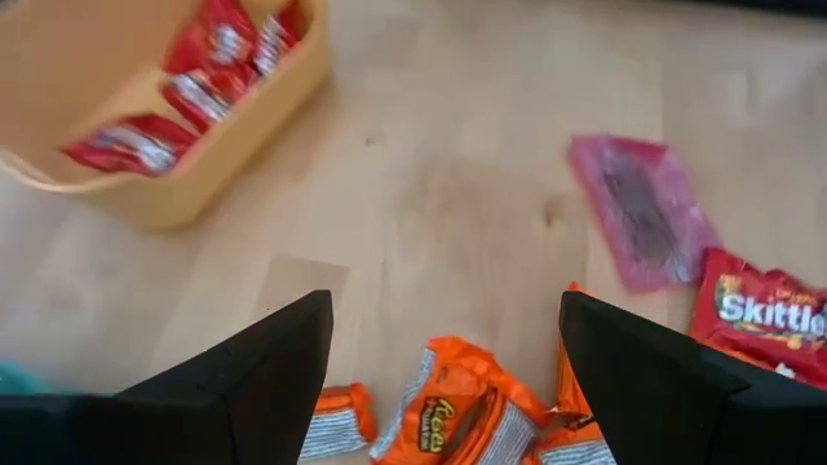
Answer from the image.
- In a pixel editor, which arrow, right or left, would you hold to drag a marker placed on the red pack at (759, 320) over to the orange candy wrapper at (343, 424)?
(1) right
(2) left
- (2) left
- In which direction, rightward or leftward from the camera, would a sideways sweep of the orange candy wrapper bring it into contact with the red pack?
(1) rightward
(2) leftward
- (1) rightward
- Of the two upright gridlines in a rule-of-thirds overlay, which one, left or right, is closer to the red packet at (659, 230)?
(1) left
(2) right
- (2) right
